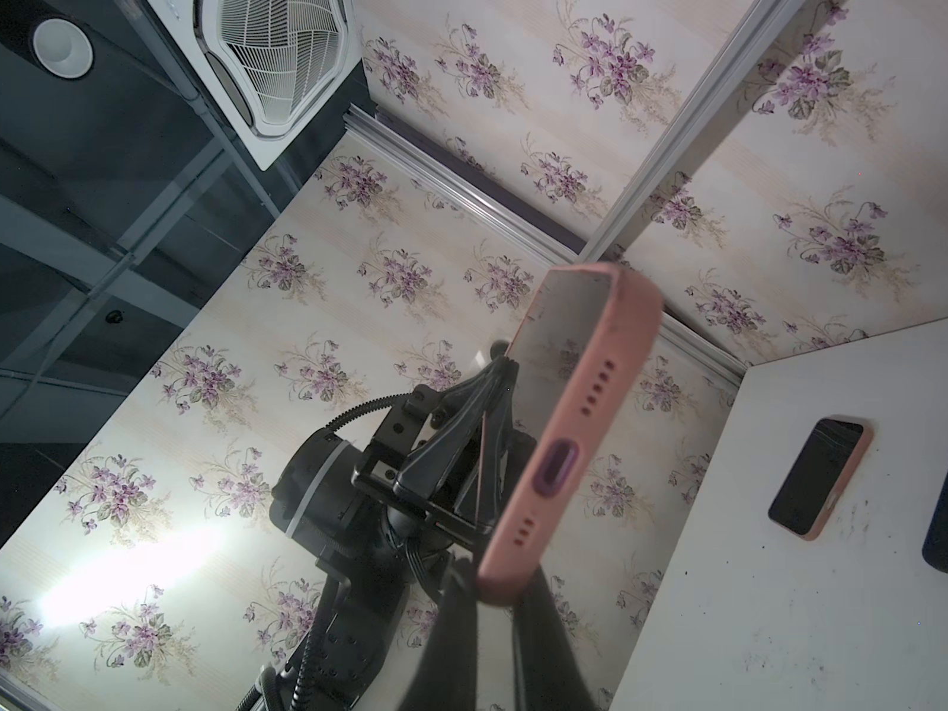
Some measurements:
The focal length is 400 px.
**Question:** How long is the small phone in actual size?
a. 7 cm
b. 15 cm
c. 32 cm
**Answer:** b

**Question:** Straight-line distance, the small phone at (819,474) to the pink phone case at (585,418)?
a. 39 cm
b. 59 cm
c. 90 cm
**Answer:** b

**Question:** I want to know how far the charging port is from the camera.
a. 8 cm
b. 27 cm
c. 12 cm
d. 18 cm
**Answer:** a

